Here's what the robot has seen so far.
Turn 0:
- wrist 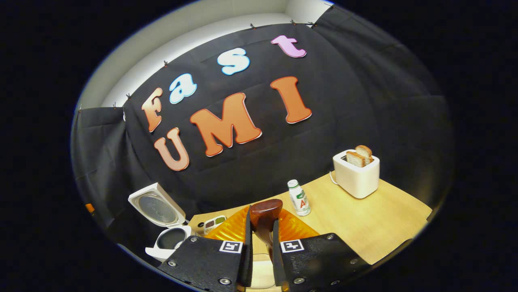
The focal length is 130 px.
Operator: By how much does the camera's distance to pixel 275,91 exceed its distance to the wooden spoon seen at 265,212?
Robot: Pixel 275,91 is farther by 20.6 inches.
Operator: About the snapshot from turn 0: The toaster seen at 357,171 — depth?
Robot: It's roughly 13.4 inches from the lens.
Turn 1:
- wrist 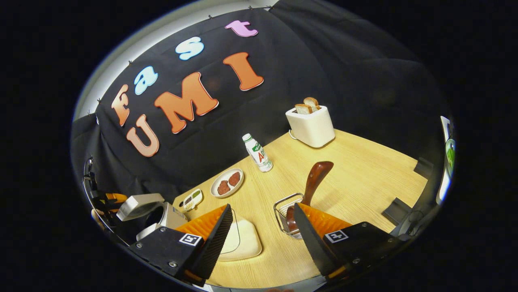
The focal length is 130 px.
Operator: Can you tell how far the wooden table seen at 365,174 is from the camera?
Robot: Roughly 10.9 inches from the viewpoint.
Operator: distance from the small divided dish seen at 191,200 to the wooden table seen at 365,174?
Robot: Somewhere around 30.7 inches.
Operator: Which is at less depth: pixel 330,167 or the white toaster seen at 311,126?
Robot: Pixel 330,167 is nearer.
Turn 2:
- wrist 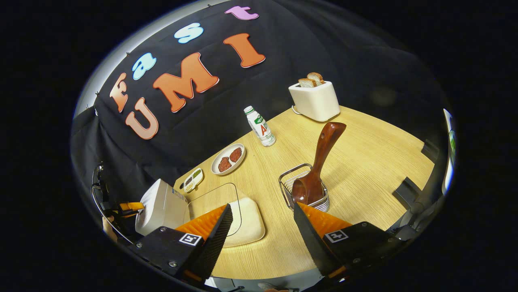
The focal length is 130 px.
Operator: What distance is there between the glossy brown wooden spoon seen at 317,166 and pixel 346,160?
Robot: They're about 6.9 inches apart.
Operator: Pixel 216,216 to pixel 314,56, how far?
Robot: About 37.9 inches.
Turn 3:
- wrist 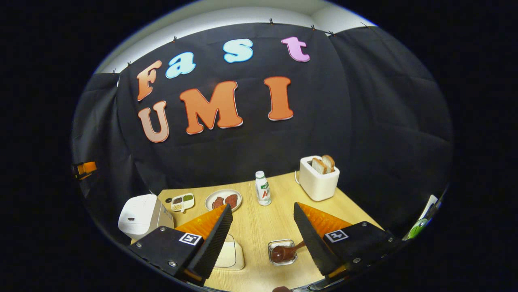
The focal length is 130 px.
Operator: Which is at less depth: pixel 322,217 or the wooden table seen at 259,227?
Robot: Pretty sure it's pixel 322,217.
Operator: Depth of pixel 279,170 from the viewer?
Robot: About 33.1 inches from the camera.
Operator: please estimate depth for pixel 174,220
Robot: 17.5 inches, roughly.
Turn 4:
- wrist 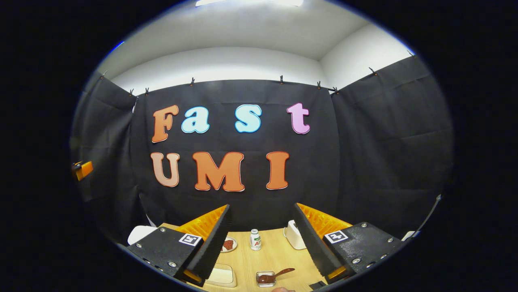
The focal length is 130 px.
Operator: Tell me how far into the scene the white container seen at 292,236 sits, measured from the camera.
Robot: Depth: 21.4 inches.
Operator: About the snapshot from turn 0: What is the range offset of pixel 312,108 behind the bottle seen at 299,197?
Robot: Around 8.5 inches deeper.
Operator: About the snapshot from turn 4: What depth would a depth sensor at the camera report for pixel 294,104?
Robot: The camera is 36.3 inches from pixel 294,104.
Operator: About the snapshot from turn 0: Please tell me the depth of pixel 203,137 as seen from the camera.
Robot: Maybe 26.9 inches.
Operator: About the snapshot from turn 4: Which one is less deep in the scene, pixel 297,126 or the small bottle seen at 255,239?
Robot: The small bottle seen at 255,239 is in front.
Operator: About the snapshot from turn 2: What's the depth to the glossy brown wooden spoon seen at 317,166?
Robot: It's roughly 7.4 inches from the lens.
